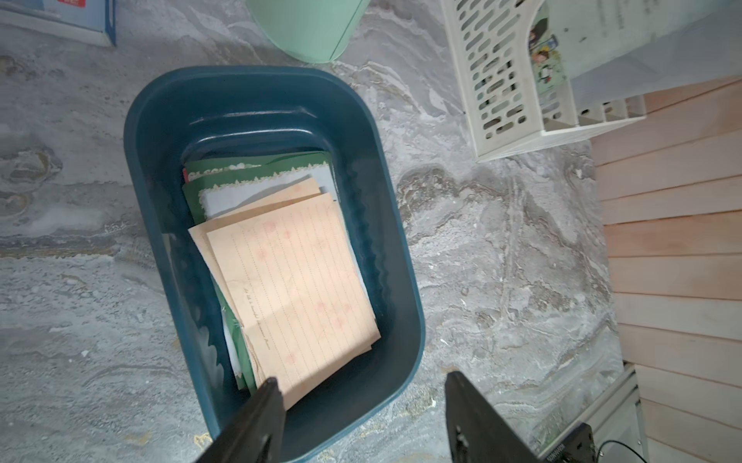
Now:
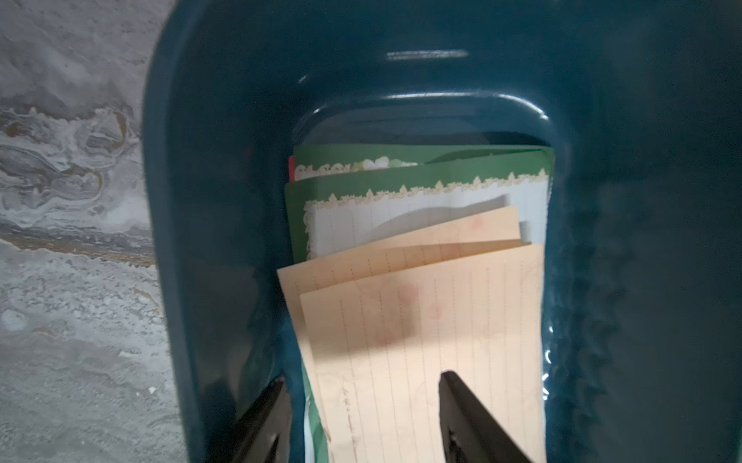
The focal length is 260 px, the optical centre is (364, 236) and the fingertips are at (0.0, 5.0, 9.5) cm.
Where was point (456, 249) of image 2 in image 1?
[290, 202]
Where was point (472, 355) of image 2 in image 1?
[313, 256]
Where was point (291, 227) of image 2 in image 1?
[191, 207]
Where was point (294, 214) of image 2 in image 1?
[192, 200]
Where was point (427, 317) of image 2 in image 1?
[283, 238]
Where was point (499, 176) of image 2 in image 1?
[304, 166]
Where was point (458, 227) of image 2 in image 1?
[289, 191]
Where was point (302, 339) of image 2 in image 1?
[212, 263]
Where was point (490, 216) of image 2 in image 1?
[304, 183]
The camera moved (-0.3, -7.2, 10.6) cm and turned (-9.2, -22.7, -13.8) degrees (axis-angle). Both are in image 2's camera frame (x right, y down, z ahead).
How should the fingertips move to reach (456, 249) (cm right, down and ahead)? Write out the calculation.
Match in image 1: (290, 202)
Lens distortion: small
Corrected for the turn = (290, 202) rotated by (9.2, 22.7, 13.8) degrees = (409, 155)
Disparity in y = 155 - 249 = -94 px
Pixels from centre = 155 - 236 = -81 px
Depth = (focal length * move down - pixels from centre * move ahead) / disparity = (260 * (-7.2) - (-81) * 10.6) / (-94) = (-1872 - (-858.6)) / (-94) = -1013.4 / (-94) = 10.8 cm
Right of the camera = (x - centre x) * depth / focal length = (456 - 364) * 10.8 / 260 = 3.8 cm
Down from the camera = (y - centre y) * depth / focal length = (249 - 236) * 10.8 / 260 = 0.5 cm
Offset = (right, down, depth) - fingertips = (3.8, 0.5, 10.8) - (0.0, 5.0, 9.5) = (3.8, -4.5, 1.3) cm
Is that point where the fingertips would close? no
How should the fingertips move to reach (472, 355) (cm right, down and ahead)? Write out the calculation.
Match in image 1: (313, 256)
Lens distortion: small
Corrected for the turn = (313, 256) rotated by (9.2, 22.7, 13.8) degrees = (418, 214)
Disparity in y = 214 - 355 = -141 px
Pixels from centre = 214 - 236 = -22 px
Depth = (focal length * move down - pixels from centre * move ahead) / disparity = (260 * (-7.2) - (-22) * 10.6) / (-141) = (-1872 - (-233.2)) / (-141) = -1638.8 / (-141) = 11.6 cm
Right of the camera: about 4.8 cm
Down from the camera: about 5.0 cm
Offset = (right, down, depth) - fingertips = (4.8, 5.0, 11.6) - (0.0, 5.0, 9.5) = (4.8, 0.0, 2.1) cm
Is that point where the fingertips would close? no
